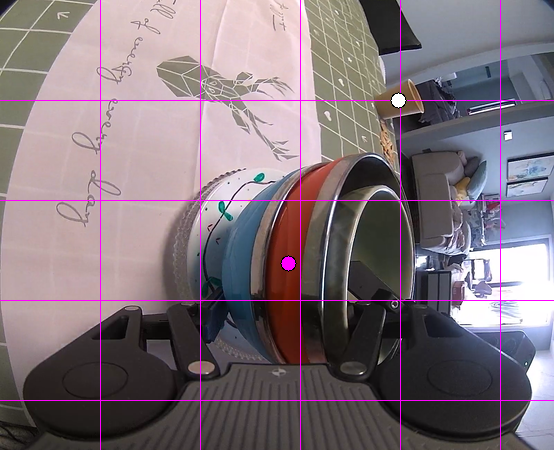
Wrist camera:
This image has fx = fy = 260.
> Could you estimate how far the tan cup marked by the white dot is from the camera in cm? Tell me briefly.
That's 42.0 centimetres.
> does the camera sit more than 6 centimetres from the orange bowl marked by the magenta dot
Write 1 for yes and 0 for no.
1
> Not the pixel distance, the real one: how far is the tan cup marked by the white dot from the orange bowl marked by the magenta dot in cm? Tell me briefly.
47.8 centimetres
